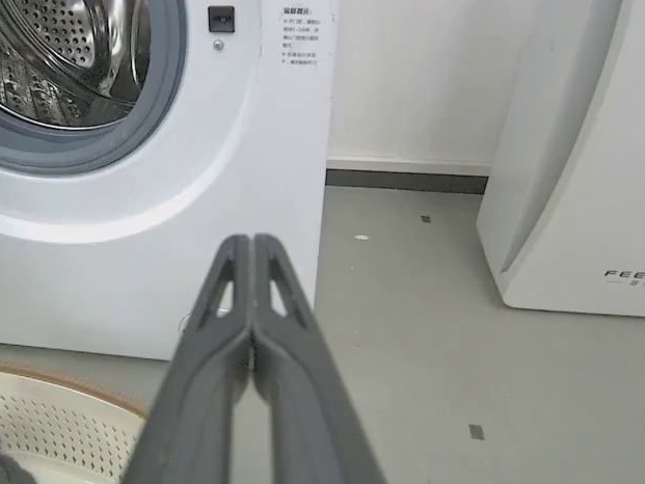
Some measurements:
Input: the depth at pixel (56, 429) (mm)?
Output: about 554mm
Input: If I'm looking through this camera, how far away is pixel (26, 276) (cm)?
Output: about 59.4cm
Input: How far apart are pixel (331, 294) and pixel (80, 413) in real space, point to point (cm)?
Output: about 44.6cm
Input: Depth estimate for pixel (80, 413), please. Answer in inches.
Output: about 20.9in
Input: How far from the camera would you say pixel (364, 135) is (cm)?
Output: about 102.3cm
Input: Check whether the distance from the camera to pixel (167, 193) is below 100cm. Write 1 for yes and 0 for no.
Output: 1
